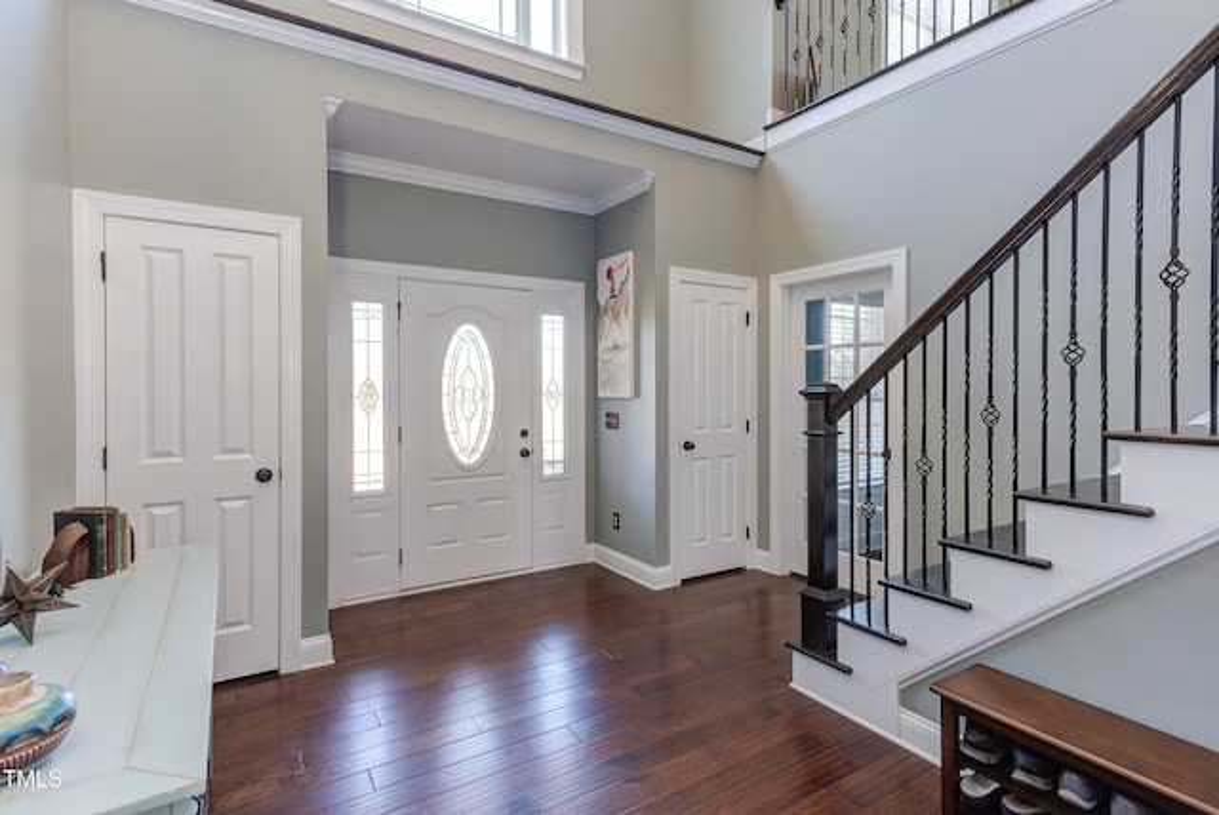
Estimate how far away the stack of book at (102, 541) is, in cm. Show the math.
Opposite edges: (53, 533), (136, 533)
Actual size ≈ 25.6 cm
Apparent size = 136 − 53 = 83 px
Focal length ≈ 610 px
Distance = focal length × actual size ÷ apparent size = 610 × 25.6 ÷ 83 = 188.1 cm
